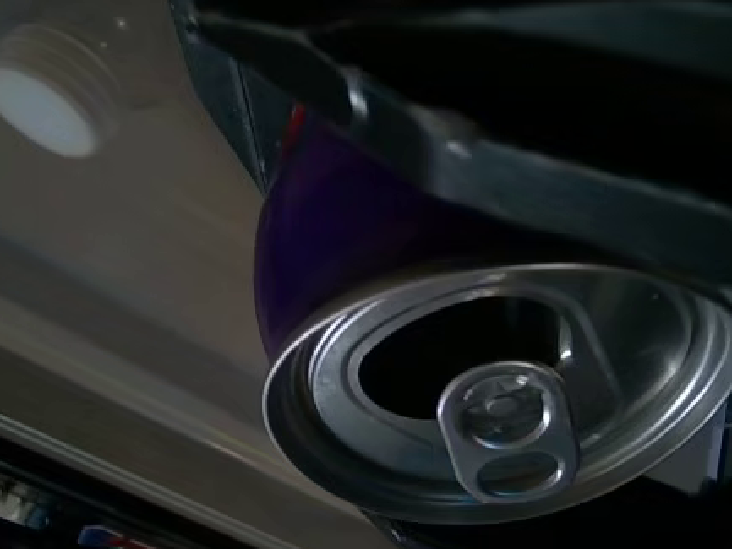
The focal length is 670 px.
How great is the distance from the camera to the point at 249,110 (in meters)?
0.080

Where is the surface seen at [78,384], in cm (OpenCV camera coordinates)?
(-10.3, 4.0, 24.2)

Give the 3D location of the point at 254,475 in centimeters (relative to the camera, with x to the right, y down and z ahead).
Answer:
(-4.4, 8.0, 26.3)

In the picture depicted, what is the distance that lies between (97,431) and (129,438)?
1.1 cm

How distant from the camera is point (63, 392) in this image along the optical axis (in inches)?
9.39

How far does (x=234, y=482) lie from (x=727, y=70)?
23.5 centimetres

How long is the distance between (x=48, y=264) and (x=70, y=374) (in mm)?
47

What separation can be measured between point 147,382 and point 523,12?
0.220m

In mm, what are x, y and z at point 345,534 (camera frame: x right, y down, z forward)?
(-9, 109, 275)

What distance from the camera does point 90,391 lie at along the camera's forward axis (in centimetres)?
24.3

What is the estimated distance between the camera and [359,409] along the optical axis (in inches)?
3.73

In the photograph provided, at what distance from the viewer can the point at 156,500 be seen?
0.798 ft

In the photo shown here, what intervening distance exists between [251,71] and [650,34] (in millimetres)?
41

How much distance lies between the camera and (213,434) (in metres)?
0.259

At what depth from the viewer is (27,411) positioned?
0.759 feet

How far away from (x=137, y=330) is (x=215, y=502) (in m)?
0.074

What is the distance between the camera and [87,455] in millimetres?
236

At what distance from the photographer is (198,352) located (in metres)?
0.276
